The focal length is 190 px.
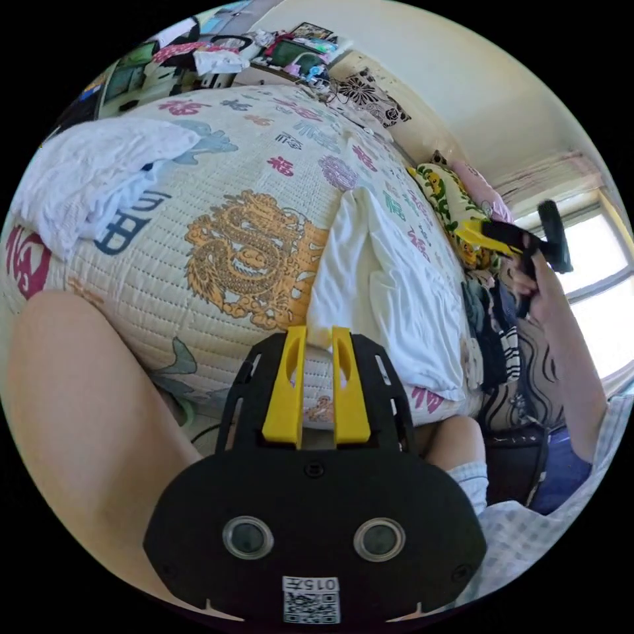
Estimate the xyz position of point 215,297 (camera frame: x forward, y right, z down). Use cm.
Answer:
(12.5, -7.7, -2.0)

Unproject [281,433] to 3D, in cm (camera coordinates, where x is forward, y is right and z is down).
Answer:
(6.0, -1.4, 4.0)

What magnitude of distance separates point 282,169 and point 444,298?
485 mm

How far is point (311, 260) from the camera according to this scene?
19.4 centimetres

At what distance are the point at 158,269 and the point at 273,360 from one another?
0.110 metres

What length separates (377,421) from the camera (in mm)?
64

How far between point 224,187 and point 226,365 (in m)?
0.176

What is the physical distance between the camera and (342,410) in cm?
6.9

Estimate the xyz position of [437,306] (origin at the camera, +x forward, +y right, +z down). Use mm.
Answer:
(389, 281, -41)

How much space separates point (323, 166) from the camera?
0.264 meters

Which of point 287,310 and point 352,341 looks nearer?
point 352,341

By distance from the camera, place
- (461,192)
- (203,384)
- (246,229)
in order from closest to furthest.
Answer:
1. (203,384)
2. (246,229)
3. (461,192)

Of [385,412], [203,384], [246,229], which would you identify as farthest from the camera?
[246,229]

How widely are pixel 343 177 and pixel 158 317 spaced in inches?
14.71

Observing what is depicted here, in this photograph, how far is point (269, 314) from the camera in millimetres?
148

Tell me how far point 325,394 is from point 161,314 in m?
0.157

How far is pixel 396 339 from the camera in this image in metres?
0.238

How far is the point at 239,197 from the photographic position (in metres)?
0.155

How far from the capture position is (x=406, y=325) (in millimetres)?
259

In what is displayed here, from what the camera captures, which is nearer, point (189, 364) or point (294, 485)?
point (294, 485)

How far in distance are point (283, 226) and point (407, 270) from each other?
252 mm

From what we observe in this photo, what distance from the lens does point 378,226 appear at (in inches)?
10.70
